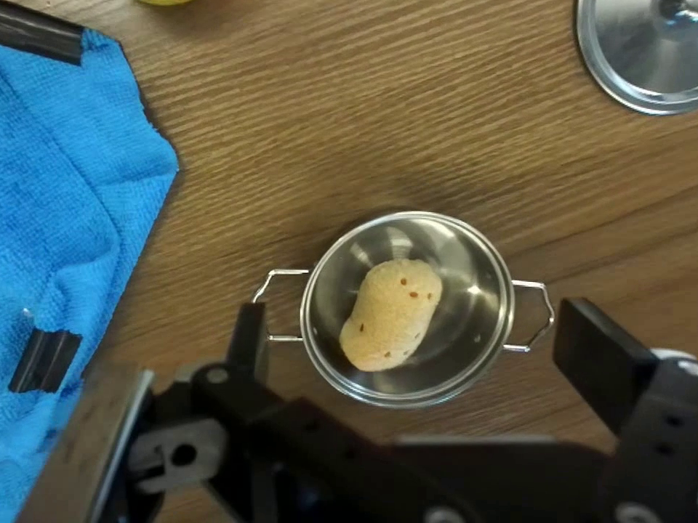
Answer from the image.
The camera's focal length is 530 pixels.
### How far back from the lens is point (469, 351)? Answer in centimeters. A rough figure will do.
28 cm

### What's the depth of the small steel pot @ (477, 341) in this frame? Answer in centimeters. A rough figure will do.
28 cm

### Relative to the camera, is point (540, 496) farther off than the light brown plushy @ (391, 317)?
No

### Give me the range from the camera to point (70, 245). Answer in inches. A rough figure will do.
10 in

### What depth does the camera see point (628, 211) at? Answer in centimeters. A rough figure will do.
29 cm

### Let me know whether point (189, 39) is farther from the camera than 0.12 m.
Yes

